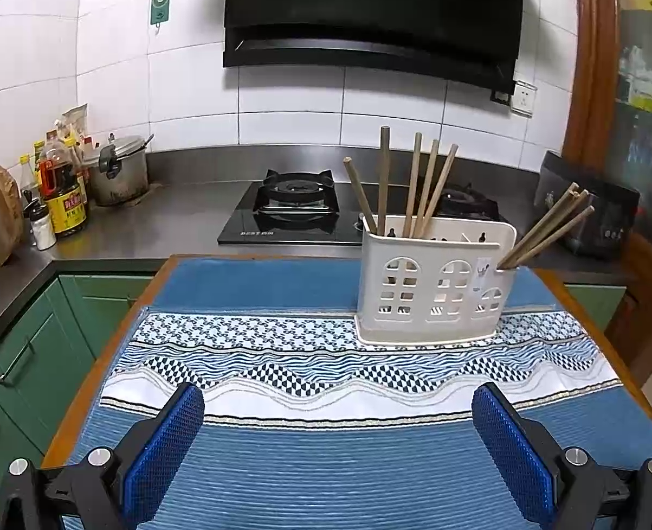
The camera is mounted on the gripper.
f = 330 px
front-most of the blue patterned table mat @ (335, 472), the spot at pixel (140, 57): blue patterned table mat @ (335, 472)
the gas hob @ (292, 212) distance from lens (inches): 31.6
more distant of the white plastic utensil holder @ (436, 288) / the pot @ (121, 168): pot
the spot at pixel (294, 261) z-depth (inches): 22.8
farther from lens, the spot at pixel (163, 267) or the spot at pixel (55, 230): spot at pixel (55, 230)
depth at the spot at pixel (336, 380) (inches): 13.6
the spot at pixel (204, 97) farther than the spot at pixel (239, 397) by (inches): 24.4
